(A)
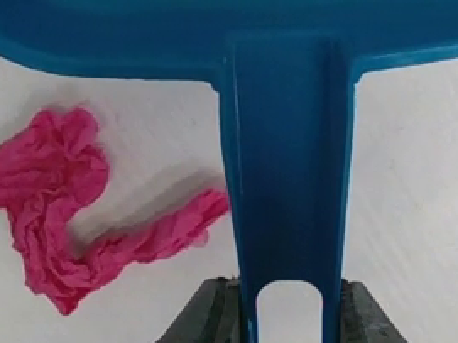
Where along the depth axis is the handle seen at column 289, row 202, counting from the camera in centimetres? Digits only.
11.7
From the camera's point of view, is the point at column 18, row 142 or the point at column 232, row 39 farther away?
point at column 18, row 142
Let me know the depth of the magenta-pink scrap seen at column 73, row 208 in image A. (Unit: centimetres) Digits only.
26.1
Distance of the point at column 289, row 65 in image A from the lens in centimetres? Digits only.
10.8
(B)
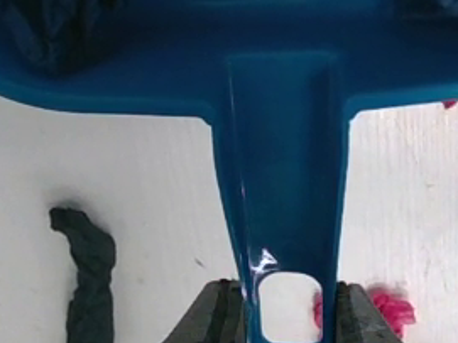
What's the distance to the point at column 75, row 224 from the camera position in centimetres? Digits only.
39.9
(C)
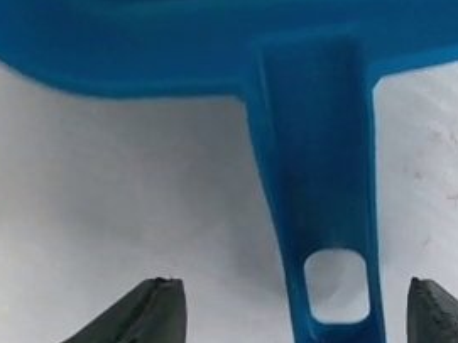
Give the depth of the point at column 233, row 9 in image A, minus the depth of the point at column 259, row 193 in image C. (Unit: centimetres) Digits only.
-4.0
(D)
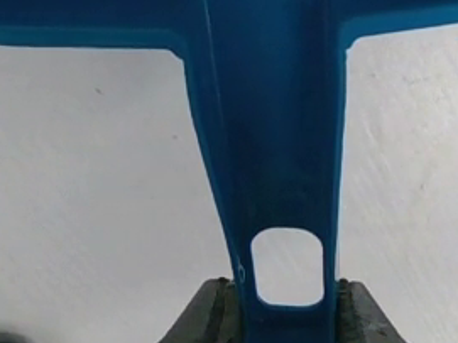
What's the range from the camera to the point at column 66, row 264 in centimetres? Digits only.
27.4
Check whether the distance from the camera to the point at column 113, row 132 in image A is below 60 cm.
Yes
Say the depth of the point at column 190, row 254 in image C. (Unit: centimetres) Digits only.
16.8
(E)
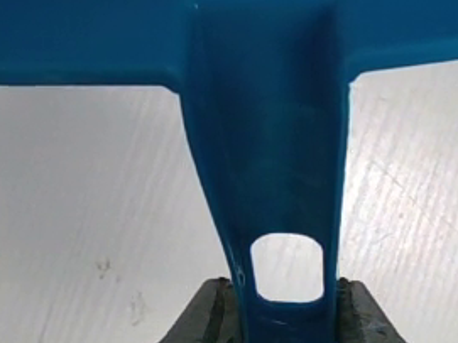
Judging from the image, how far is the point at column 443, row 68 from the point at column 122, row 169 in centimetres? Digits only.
12.7
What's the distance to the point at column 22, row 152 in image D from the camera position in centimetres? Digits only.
25.7
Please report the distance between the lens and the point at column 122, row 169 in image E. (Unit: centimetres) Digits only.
27.3
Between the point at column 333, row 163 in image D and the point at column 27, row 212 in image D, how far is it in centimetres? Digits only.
18.5
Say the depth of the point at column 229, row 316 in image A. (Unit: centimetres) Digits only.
11.9
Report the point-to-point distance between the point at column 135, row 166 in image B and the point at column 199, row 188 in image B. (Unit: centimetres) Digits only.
3.7
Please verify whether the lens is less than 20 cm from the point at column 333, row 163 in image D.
Yes
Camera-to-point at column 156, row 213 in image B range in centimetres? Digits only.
41.4
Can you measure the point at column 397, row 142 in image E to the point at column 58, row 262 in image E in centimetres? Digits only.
13.5
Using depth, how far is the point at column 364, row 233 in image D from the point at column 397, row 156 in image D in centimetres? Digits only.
3.2
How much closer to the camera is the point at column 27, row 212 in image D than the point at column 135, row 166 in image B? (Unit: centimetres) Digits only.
14.2
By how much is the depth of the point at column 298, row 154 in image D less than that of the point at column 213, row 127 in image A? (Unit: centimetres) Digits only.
15.1
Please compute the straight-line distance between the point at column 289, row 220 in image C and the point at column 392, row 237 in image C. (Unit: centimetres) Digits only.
3.4
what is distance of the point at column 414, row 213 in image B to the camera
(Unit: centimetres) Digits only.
40.3
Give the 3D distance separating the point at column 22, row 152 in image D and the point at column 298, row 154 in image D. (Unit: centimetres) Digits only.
17.3
